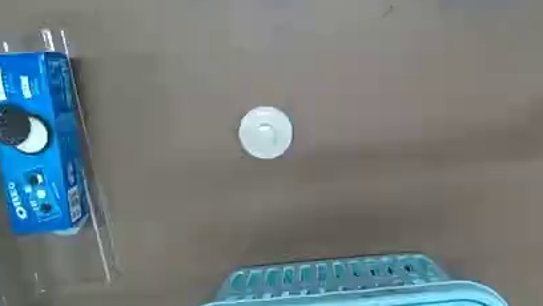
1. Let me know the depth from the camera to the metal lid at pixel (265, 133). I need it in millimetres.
585 millimetres
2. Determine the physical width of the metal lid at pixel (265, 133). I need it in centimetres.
6.3 centimetres
